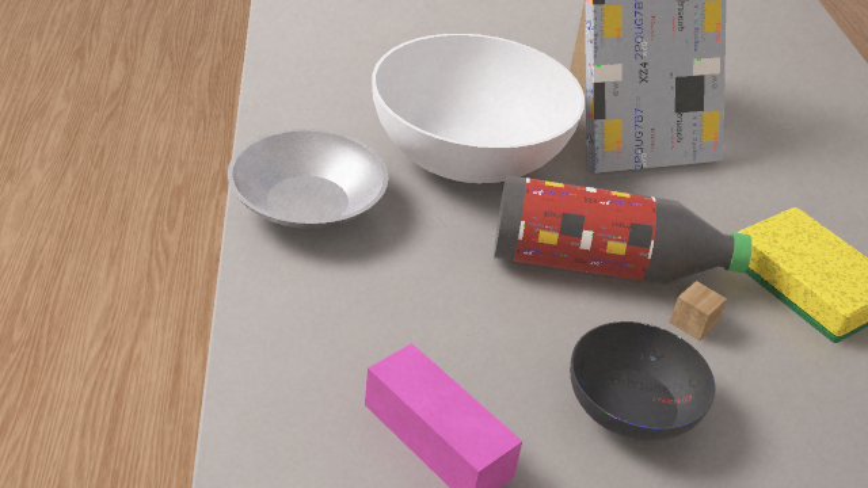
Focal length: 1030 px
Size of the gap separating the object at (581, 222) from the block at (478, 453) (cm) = 13.0 cm
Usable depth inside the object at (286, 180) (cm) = 2.7 cm
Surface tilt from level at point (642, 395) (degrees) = 0 degrees
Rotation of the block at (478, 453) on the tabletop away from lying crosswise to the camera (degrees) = 48 degrees
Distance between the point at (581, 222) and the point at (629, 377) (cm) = 12.1 cm
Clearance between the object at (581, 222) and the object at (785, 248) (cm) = 0.9 cm
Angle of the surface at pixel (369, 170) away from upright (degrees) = 41 degrees
